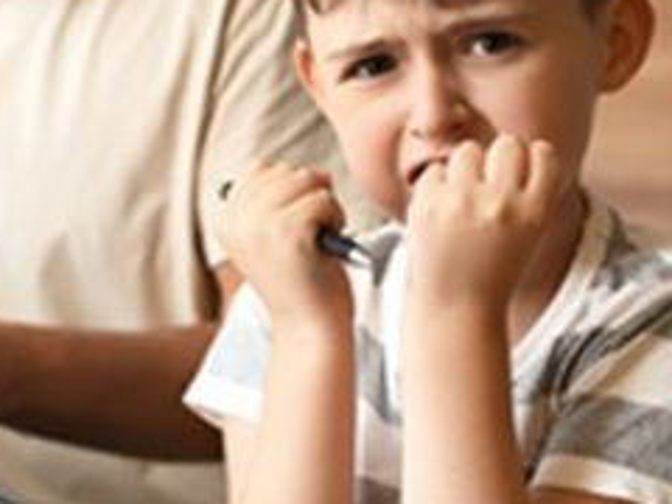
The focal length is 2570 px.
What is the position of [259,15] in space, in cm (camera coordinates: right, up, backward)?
(-6, 19, -208)

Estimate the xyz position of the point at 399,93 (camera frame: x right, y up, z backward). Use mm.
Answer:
(34, 86, -1402)

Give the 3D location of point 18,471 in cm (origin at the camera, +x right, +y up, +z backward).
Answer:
(-26, -18, -207)

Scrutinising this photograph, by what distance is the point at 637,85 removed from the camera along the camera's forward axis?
4877mm

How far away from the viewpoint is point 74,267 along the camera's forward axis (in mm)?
2099

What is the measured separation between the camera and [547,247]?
1.45 meters

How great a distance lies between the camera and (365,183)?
4.66 feet

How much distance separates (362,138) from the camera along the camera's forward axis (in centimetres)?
141

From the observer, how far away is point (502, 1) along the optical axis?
1406 mm

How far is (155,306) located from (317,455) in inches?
30.2

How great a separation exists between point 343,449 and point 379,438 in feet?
0.27

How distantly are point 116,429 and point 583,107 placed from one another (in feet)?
2.00

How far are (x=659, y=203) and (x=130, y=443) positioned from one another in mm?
3123

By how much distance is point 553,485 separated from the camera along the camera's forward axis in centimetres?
136

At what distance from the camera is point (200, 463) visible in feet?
6.62

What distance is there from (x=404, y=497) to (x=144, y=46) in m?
0.87

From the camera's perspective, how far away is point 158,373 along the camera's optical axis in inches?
75.3
